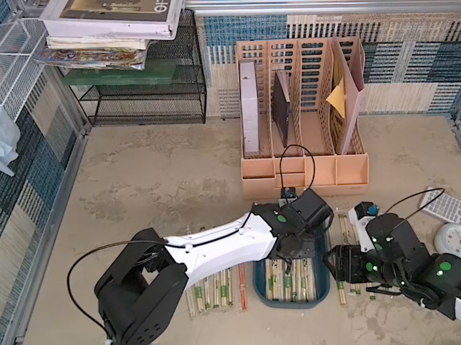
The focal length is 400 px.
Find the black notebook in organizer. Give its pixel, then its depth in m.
(281, 114), 1.085 m
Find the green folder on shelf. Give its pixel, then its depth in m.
(150, 75), 0.964 m
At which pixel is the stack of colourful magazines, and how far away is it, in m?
(92, 53), 0.839 m
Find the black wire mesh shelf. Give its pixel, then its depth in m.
(183, 102), 1.221 m
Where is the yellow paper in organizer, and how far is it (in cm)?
(336, 98), 91.3 cm
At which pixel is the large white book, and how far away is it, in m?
(122, 9), 0.850 m
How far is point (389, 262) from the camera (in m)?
0.634
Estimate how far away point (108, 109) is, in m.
1.222
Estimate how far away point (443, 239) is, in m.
0.943
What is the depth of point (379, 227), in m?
0.636
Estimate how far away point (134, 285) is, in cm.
51.2
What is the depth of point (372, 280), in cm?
70.0
